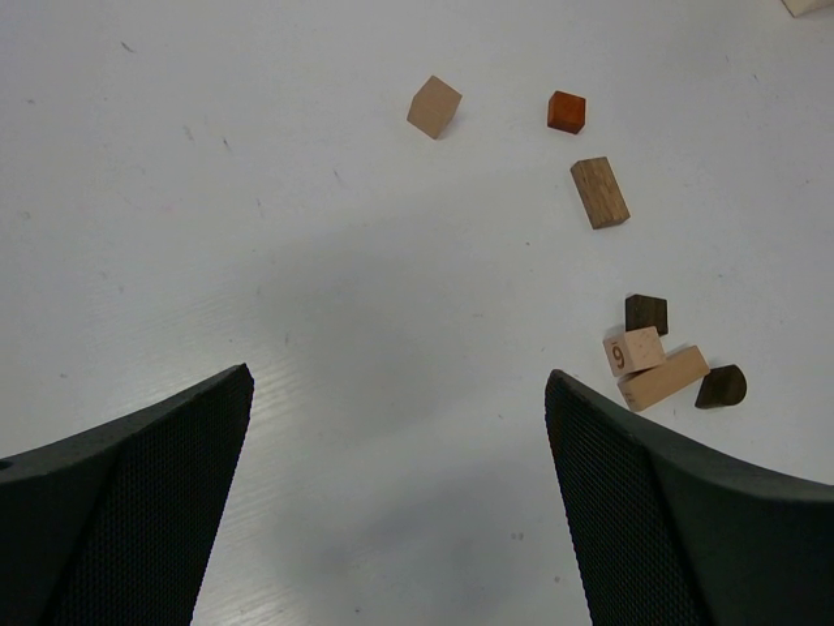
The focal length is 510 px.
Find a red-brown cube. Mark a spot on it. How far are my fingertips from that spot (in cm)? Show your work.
Where the fingertips would meet: pixel (394, 377), depth ≈ 14.9 cm
Red-brown cube: pixel (566, 112), depth ≈ 44.7 cm
Ahead = object depth - fingertip depth = 44.7 - 14.9 = 29.8 cm
Right of the fingertips ≈ 13.9 cm
Down from the fingertips ≈ -19.7 cm
Straight-line distance = √(ahead² + right² + down²) = √(29.8² + 13.9² + (-19.7)²) = 38.3 cm
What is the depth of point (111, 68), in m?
0.385
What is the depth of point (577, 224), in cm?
43.4
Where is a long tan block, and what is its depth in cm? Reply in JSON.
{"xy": [663, 377], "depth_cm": 39.7}
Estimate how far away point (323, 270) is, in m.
0.378
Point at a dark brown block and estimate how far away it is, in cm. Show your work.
Location: (647, 313)
Edge pixels: (626, 314), (666, 314)
Size in pixels = 666 - 626 = 40 px
Physical size ≈ 3.2 cm
Depth = focal length · physical size / size in pixels = 510 · 3.2 / 40 = 40.8 cm
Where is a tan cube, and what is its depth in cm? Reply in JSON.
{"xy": [434, 104], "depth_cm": 40.6}
